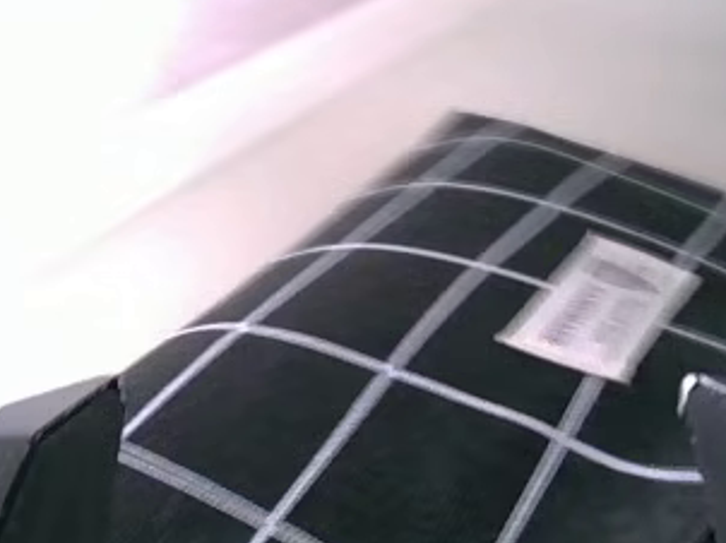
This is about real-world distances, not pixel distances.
The estimated distance from the spot at pixel [152, 385] to the spot at pixel [441, 469] is six centimetres.
The z-distance from the camera to the spot at pixel [441, 469] is seventeen centimetres.
In the comparison between the spot at pixel [195, 508] and the spot at pixel [152, 385], the closer to the camera is the spot at pixel [195, 508].
Between the spot at pixel [183, 486] and the spot at pixel [25, 476], the more distant from the lens is the spot at pixel [183, 486].
